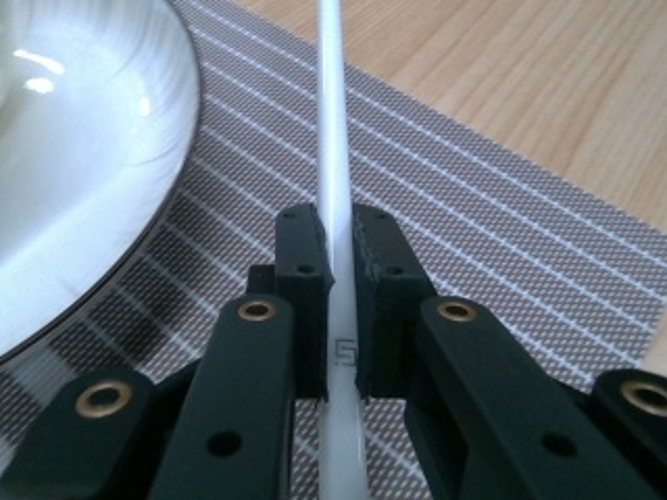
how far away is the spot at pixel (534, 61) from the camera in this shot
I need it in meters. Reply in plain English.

The spot at pixel (534, 61) sits 0.198 meters from the camera.

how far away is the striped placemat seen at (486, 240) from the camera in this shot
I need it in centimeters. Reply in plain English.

The camera sees the striped placemat seen at (486, 240) at a depth of 15.2 centimeters.

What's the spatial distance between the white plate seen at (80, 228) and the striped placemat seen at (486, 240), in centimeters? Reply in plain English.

Between the white plate seen at (80, 228) and the striped placemat seen at (486, 240), the distance is 13.0 centimeters.

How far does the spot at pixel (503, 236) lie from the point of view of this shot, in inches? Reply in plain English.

Looking through the camera, the spot at pixel (503, 236) is about 6.0 inches away.

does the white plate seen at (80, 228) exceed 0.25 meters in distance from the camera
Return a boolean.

false

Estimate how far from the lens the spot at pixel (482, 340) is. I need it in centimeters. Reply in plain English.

The spot at pixel (482, 340) sits 6.9 centimeters from the camera.

